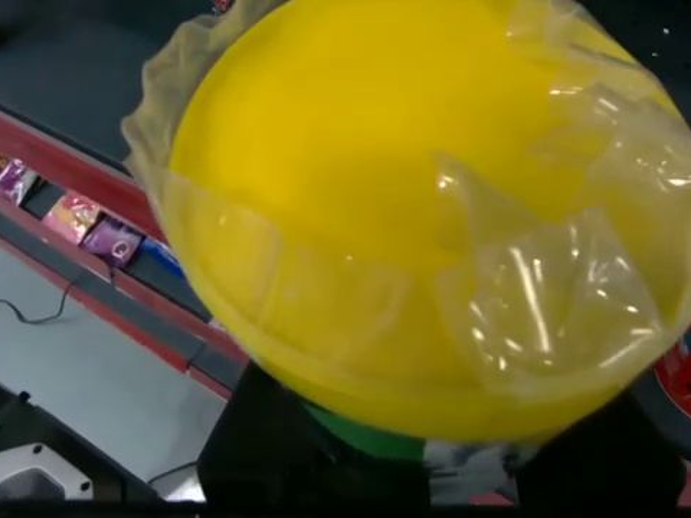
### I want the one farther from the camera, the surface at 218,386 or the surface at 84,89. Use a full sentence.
Checking the surface at 218,386 against the surface at 84,89, the farther from the camera turns out to be the surface at 218,386.

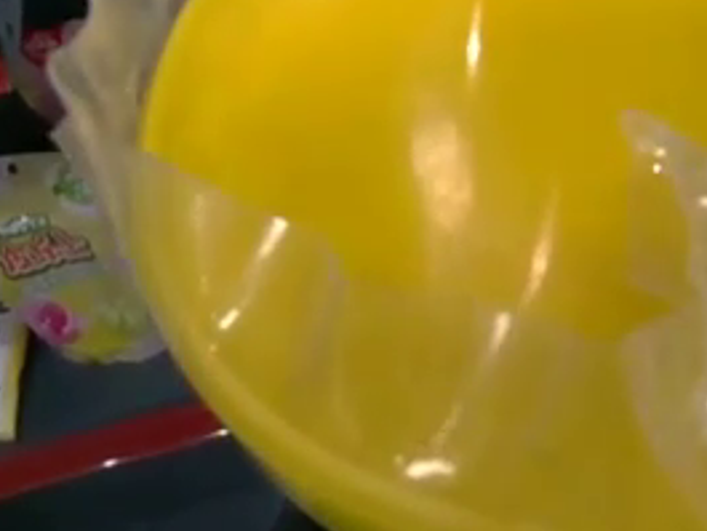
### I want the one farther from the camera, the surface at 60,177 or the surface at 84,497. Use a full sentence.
Checking the surface at 60,177 against the surface at 84,497, the farther from the camera turns out to be the surface at 84,497.

